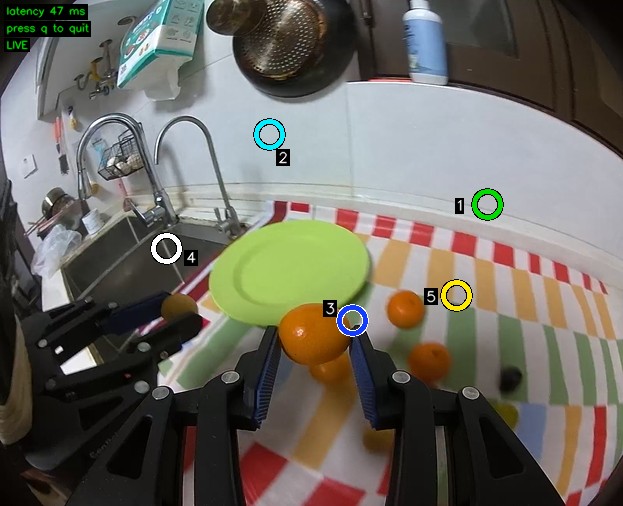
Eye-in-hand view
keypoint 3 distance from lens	25.7 cm.
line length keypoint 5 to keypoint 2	41.1 cm.
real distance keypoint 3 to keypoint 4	46.5 cm.
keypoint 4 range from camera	48.7 cm.
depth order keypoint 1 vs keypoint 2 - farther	Keypoint 2.
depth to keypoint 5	26.4 cm.
